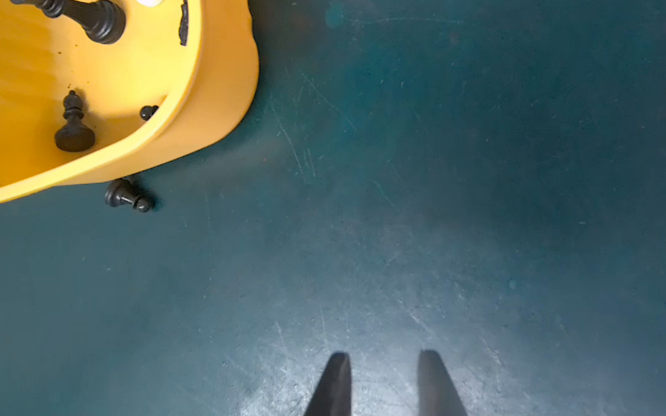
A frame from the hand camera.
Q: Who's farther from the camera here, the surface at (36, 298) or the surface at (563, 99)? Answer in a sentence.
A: That's the surface at (36, 298).
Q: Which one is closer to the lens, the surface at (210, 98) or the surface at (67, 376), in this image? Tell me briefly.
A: Looks like the surface at (210, 98).
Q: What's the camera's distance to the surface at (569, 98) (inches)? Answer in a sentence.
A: That's 7.0 inches.
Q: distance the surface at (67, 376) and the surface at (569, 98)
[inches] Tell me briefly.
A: Roughly 12.6 inches in a straight line.
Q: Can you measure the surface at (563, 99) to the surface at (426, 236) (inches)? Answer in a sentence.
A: I'd say 3.5 inches.
